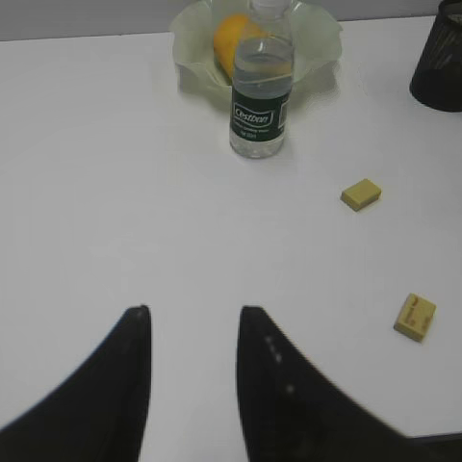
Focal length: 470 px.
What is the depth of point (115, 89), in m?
0.596
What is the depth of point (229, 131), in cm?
53.7
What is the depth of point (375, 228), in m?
0.439
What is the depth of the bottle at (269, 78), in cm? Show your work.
Physical size: about 5.6 cm
Endpoints: (232, 76), (292, 80)
Size in pixels = sqrt((292 - 232)^2 + (80 - 76)^2) = 60 px
Distance = focal length * physical size / size in pixels = 470 * 5.6 / 60 = 43.9 cm
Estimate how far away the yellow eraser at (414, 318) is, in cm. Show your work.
Physical size: about 3.2 cm
Endpoints: (406, 335), (424, 300)
Size in pixels = sqrt((424 - 406)^2 + (335 - 300)^2) = 39 px
Distance = focal length * physical size / size in pixels = 470 * 3.2 / 39 = 38.6 cm
